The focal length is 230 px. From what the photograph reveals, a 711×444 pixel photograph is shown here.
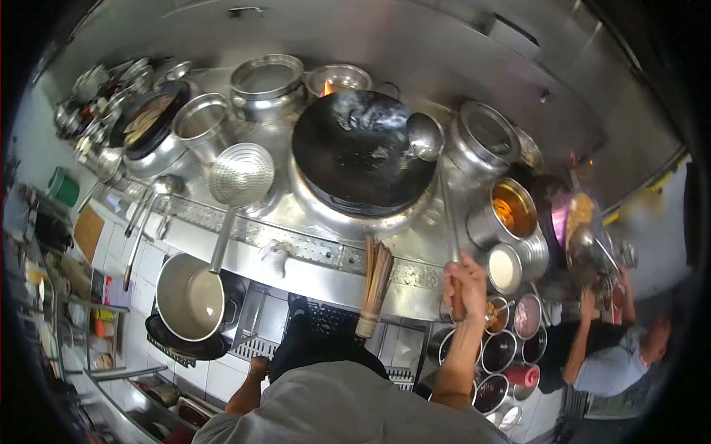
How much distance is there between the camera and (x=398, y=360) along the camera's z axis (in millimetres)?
1196

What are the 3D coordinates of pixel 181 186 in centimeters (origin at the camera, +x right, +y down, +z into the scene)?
(-66.0, -10.5, 69.9)

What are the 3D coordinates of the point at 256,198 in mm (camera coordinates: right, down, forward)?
(-316, -50, 706)

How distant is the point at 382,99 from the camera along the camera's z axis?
28.49 inches

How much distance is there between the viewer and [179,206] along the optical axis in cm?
67.2

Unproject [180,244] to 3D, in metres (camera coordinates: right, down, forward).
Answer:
(-0.558, 0.101, 0.584)

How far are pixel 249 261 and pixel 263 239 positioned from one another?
0.352ft

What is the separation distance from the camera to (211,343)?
754mm

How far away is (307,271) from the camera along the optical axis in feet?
2.066

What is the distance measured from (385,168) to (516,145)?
647 mm

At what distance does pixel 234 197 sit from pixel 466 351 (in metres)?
0.772

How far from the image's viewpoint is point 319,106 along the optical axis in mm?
702

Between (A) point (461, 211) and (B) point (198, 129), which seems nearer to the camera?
(B) point (198, 129)

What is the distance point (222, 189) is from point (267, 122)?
351mm

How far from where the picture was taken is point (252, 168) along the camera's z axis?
71.5 cm

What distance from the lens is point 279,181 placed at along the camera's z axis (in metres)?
0.763

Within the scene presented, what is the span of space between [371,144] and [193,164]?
705 mm

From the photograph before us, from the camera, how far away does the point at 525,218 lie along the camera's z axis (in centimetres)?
63.4

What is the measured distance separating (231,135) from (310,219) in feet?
1.606

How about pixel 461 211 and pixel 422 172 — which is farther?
pixel 461 211
